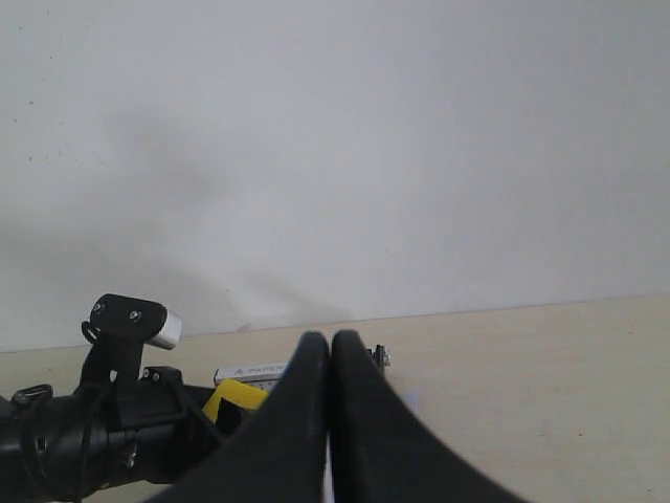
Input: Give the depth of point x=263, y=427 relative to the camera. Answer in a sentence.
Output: The depth is 7.8cm.
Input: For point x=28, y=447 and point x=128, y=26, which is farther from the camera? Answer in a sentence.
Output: Point x=128, y=26 is farther.
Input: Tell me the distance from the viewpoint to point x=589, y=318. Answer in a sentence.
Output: I'd estimate 63.9cm.
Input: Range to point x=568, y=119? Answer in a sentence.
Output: It's 58.0cm away.
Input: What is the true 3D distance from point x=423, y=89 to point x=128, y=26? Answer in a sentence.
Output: It's about 33.5cm.
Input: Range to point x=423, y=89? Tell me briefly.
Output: Roughly 57.9cm from the viewpoint.
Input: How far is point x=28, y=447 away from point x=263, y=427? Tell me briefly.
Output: Around 26.4cm.
